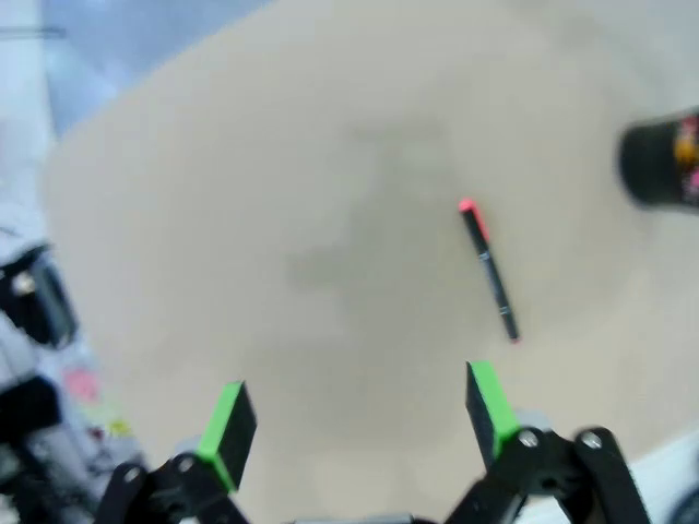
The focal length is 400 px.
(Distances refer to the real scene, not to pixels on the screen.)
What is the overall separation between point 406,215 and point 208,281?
0.200m

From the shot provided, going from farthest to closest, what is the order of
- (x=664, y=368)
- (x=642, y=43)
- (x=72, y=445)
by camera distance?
(x=72, y=445) > (x=664, y=368) > (x=642, y=43)

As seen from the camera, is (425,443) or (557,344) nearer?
(557,344)

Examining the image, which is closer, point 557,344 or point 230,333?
point 557,344

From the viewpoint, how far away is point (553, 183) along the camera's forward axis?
1.032 ft

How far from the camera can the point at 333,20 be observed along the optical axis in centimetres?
31.2

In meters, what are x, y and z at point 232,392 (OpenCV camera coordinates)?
(-0.043, 0.044, 0.134)

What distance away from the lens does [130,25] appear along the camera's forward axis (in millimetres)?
1259

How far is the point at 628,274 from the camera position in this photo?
318 mm

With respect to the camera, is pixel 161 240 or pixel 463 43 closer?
pixel 463 43

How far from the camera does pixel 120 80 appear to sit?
1309mm

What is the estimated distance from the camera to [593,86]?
291 millimetres

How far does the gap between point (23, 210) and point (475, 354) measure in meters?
2.126

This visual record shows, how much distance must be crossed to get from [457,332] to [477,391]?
229 mm

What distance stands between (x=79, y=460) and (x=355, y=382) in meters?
2.203

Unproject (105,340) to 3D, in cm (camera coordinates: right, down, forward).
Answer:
(-29.3, 8.2, 40.3)

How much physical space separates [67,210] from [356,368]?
14.96 inches

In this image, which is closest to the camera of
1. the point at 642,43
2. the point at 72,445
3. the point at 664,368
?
the point at 642,43

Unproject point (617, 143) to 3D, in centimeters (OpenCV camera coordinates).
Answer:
(24.6, -11.8, 29.7)

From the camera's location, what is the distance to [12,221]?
1.495m

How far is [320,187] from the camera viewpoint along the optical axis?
0.342m

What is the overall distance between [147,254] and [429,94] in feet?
1.038

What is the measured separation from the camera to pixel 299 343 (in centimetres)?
37.0
